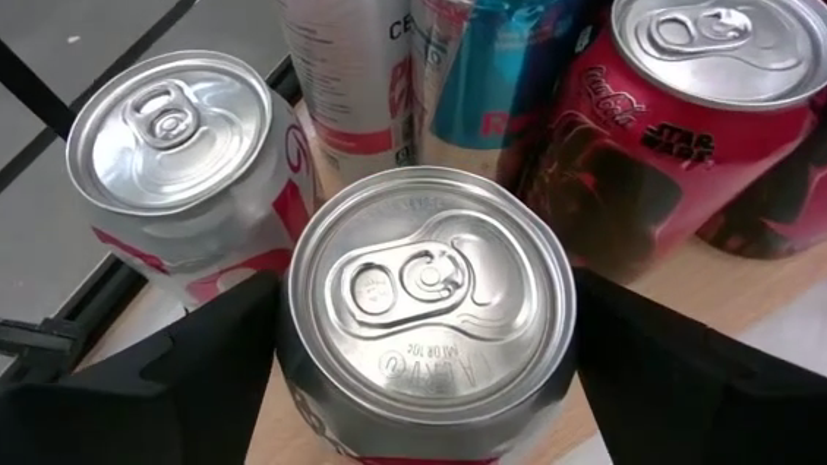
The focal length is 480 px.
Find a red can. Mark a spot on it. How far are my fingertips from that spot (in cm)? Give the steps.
Where the fingertips would meet: pixel (411, 289), depth: about 11.0 cm
Red can: pixel (687, 100), depth: about 11.7 cm
Forward = object depth - fingertip depth = 11.7 - 11.0 = 0.7 cm
Right of the fingertips: about 7.0 cm
Down from the fingertips: about -4.6 cm
Distance = sqrt(forward^2 + right^2 + down^2) = sqrt(0.7^2 + 7.0^2 + (-4.6)^2) = 8.4 cm
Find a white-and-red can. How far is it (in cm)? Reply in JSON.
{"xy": [429, 290], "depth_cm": 8.8}
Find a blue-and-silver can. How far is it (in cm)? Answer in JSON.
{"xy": [502, 40], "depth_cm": 13.5}
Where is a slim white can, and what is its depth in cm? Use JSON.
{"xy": [332, 40], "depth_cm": 16.7}
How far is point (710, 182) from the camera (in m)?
0.127
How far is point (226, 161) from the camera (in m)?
0.118
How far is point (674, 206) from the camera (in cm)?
13.9
